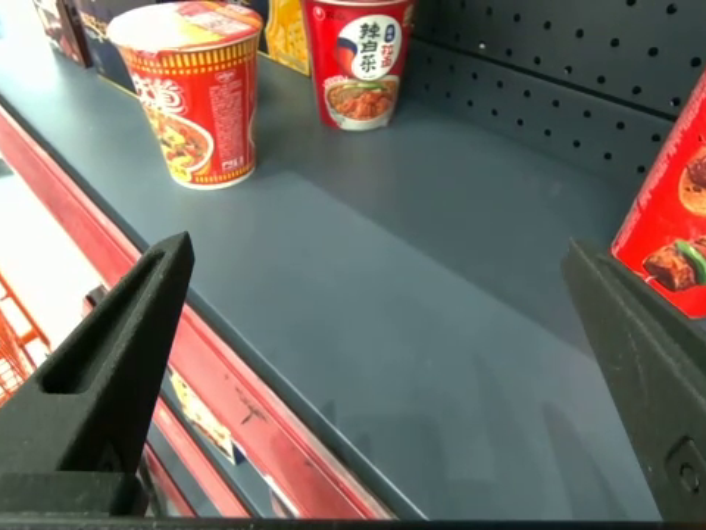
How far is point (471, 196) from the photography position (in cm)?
36.0

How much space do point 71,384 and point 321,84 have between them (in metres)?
0.380

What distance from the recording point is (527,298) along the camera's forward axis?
29.2 centimetres

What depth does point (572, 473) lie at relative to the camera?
0.730 ft

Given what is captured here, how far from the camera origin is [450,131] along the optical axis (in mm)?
431

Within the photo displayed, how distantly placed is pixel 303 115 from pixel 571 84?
0.230 m

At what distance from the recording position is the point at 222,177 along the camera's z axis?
0.367 meters

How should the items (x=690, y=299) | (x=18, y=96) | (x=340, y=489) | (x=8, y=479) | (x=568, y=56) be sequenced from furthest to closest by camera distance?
(x=18, y=96) > (x=568, y=56) > (x=690, y=299) > (x=340, y=489) > (x=8, y=479)

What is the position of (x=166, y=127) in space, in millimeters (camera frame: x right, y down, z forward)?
(-131, -97, 337)

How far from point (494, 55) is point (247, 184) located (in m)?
0.236

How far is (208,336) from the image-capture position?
0.897 feet

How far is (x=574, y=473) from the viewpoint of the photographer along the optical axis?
22.3cm

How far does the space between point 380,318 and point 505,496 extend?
0.111 meters

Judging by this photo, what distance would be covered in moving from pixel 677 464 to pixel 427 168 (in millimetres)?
325

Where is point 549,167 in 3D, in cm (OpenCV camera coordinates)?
(15.6, -7.8, 38.6)

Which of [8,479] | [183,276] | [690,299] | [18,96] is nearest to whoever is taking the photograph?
[8,479]

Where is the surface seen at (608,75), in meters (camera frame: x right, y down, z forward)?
(0.189, -0.140, 0.358)

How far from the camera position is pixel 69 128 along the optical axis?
0.434 m

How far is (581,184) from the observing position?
371 mm

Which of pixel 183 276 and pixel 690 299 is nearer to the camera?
pixel 183 276

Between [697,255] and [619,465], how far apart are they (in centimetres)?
12.3

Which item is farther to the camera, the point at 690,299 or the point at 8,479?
the point at 690,299

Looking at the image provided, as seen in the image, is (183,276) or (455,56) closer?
(183,276)
